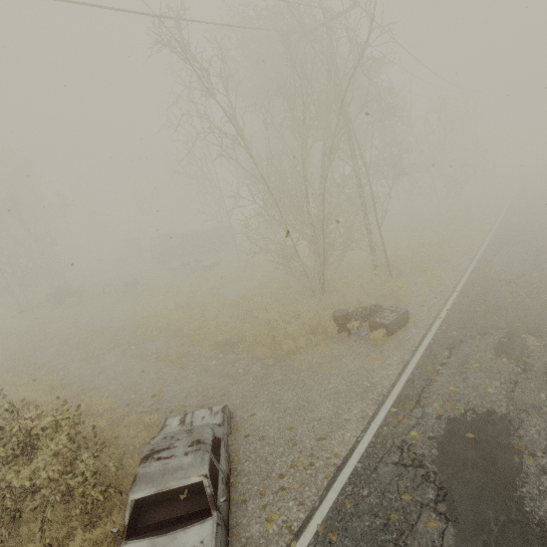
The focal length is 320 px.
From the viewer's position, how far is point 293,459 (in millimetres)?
6721

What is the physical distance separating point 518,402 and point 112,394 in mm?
11844

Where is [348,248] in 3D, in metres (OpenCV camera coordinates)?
(3.31, -1.07, 13.88)

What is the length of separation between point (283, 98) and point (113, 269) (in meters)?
28.8

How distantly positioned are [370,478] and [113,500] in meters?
5.23

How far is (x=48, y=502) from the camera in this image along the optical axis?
5.82 metres

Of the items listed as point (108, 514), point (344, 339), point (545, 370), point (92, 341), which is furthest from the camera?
point (92, 341)

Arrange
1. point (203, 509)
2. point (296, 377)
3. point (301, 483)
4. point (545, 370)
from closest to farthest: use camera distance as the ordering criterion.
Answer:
point (203, 509) → point (301, 483) → point (545, 370) → point (296, 377)

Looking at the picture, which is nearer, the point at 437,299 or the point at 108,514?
the point at 108,514

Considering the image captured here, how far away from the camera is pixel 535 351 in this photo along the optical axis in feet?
25.9

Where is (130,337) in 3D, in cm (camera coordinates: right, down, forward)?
(-697, 315, 1589)

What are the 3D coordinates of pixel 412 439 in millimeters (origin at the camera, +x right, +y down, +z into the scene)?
(2838, 3385, 6271)

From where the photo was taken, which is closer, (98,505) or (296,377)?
(98,505)

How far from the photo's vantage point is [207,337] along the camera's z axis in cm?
1377

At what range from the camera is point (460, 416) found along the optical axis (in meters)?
6.51

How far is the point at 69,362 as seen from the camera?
14541 millimetres

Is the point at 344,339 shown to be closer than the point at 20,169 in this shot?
Yes

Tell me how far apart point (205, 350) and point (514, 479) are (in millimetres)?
10277

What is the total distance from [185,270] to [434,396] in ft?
68.9

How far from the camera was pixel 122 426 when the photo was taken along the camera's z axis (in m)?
9.37

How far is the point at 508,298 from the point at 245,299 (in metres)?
11.5

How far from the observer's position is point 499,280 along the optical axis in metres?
12.4

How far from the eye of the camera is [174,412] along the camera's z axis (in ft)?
31.0
